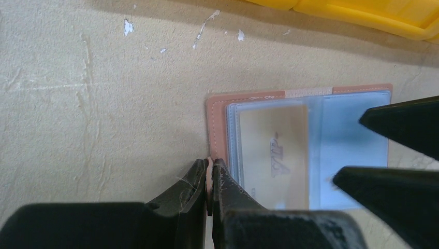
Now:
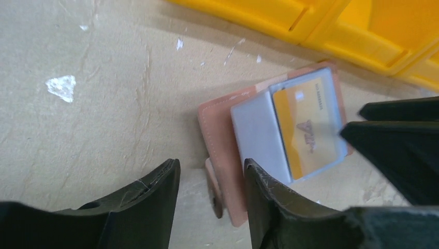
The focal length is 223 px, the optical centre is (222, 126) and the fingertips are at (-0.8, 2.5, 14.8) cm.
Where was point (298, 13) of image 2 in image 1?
out of view
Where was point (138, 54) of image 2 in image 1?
[72, 47]
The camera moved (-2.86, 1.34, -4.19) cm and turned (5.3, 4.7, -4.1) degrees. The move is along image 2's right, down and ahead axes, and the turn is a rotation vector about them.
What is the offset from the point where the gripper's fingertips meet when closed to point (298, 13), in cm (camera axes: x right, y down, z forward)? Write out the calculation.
In image 1: out of view, so can't triangulate
Depth ≈ 16.0 cm
Right of the camera = (x − centre x) × depth / focal length = (298 − 222) × 16.0 / 223 = 5.5 cm
Down from the camera = (y − centre y) × depth / focal length = (13 − 126) × 16.0 / 223 = -8.1 cm
Offset = (right, down, depth) − fingertips = (5.5, -8.1, 16.0) − (-0.8, 2.5, 14.8) = (6.3, -10.6, 1.2) cm
If I closed now, would that point be between the fingertips? no
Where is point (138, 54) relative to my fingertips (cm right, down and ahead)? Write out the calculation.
In image 1: (72, 47)
Lens distortion: small
Corrected for the turn = (72, 47) rotated by (-5.3, -4.7, 4.1) degrees = (55, 54)
Disparity in x = 55 − 138 = -83 px
Pixels from centre = 55 − 222 = -167 px
Depth = (focal length × move right − pixels from centre × move ahead) / disparity = (223 × (-2.86) − (-167) × (-4.19)) / (-83) = (-637.78 − 699.73) / (-83) = -1337.51 / (-83) = 16.1 cm
Right of the camera = (x − centre x) × depth / focal length = (138 − 222) × 16.1 / 223 = -6.1 cm
Down from the camera = (y − centre y) × depth / focal length = (54 − 126) × 16.1 / 223 = -5.2 cm
Offset = (right, down, depth) − fingertips = (-6.1, -5.2, 16.1) − (-0.8, 2.5, 14.8) = (-5.3, -7.7, 1.3) cm
If I closed now, would that point be between the fingertips? no
